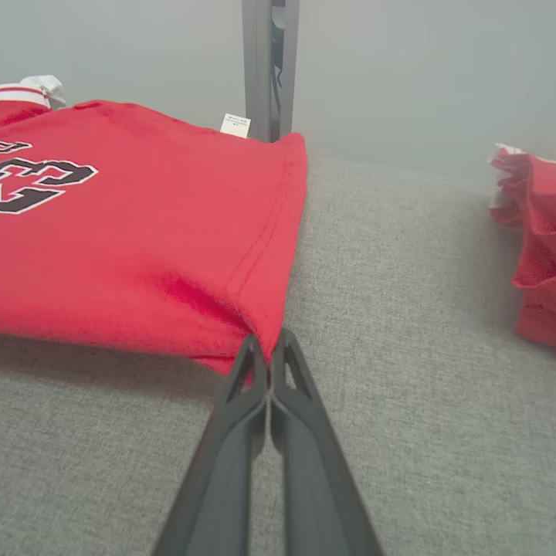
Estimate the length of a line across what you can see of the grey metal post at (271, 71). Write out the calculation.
Real span ≈ 6.7 cm
Opposite edges: (244, 71), (294, 71)
Span in the image = 294 - 244 = 50 px
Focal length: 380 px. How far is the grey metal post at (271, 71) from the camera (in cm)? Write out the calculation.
Depth = focal length · real span / span in the image = 380 · 6.7 / 50 = 50.9 cm
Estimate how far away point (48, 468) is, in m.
0.127
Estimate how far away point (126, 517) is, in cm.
11.8
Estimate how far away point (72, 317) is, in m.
0.140
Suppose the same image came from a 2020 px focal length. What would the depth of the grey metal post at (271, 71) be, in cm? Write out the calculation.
Depth = focal length · real span / span in the image = 2020 · 6.7 / 50 = 270.7 cm
